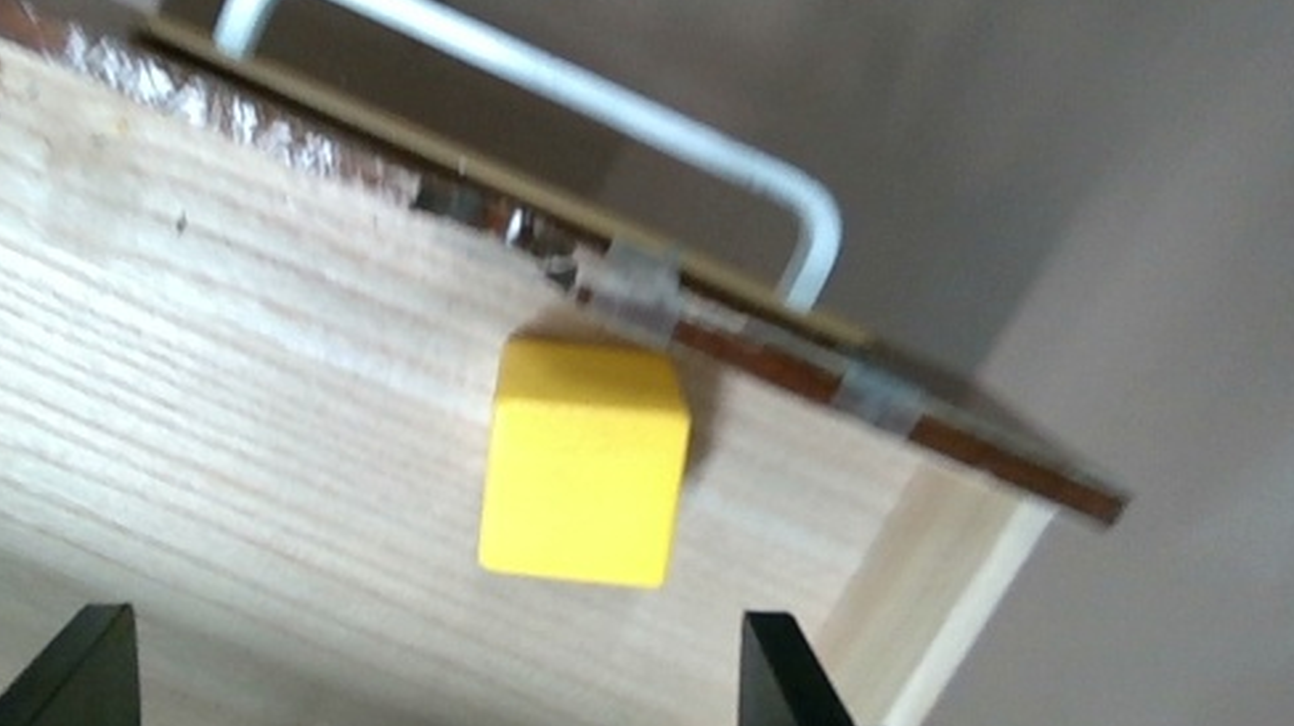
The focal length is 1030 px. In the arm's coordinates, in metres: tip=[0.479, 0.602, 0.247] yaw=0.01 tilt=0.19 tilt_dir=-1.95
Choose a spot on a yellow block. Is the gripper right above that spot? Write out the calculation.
Yellow block: pixel (589, 417)
Spot straight below the gripper: (500, 368)
Error right in the picture ≈ 0.023 m
Error up in the picture ≈ -0.007 m
Picture right, in the arm's axes = (cos(yaw), sin(yaw)) = (cos(0.01), sin(0.01)) = (1.000, 0.010)
Picture up, in the arm's axes = (-sin(yaw), cos(yaw)) = (-0.010, 1.000)
Move = error right × picture right + error up × picture up = 0.023 × (1.000, 0.010) + (-0.007) × (-0.010, 1.000) = (0.023, -0.007) m
Target = tip + move = (0.479, 0.602) + (0.023, -0.007) = (0.502, 0.595) m
Distance to move = √(0.023² + (-0.007)²) = 0.024 m
Lined up (within 0.02 m)? 0.024 ≥ 0.02, so no
